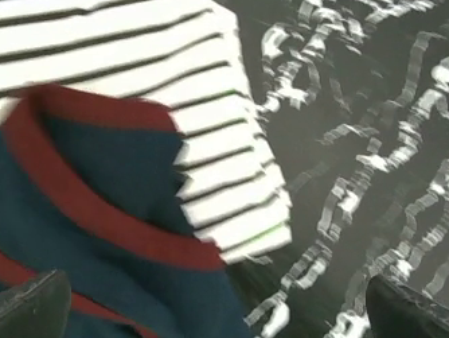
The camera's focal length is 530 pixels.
Q: The striped cloth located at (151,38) sits on which side of the fingers, left or right?
(1) left
(2) right
A: (1) left
Q: How far does the hand have to reach forward to get level with the striped cloth?
(1) 22.0 centimeters
(2) 47.9 centimeters
(3) 32.4 centimeters
A: (1) 22.0 centimeters
